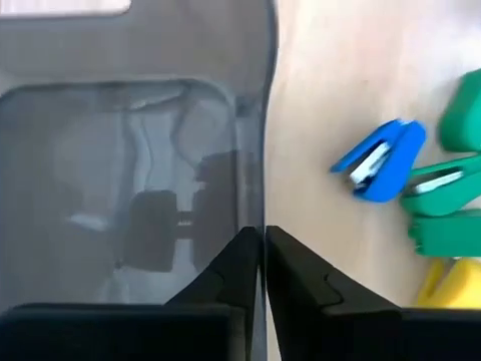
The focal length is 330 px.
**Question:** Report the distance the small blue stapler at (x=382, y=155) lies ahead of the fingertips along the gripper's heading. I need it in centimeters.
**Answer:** 4.0 centimeters

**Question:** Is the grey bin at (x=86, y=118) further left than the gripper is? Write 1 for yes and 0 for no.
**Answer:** 1

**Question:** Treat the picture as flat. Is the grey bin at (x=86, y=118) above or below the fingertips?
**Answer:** above

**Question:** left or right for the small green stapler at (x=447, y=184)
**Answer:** right

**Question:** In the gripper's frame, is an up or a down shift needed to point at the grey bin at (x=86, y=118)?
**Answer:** up

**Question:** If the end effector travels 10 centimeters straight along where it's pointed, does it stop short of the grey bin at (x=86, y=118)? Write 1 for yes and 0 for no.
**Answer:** 0

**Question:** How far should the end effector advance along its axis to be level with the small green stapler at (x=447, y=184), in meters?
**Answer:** 0.037 meters

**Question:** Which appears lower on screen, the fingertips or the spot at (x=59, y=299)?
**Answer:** the spot at (x=59, y=299)

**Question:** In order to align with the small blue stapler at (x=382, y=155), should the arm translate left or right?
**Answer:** right

